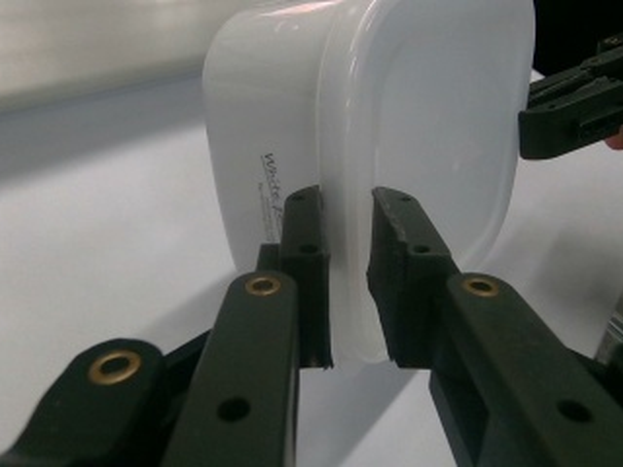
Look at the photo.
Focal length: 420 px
* **estimated depth of the surface at (331,448) (mm):** 169
* **the surface at (481,205) rearward offset from the surface at (433,357) (mm):** 104
* **est. distance the surface at (41,251) to the surface at (183,318) (mm):** 68
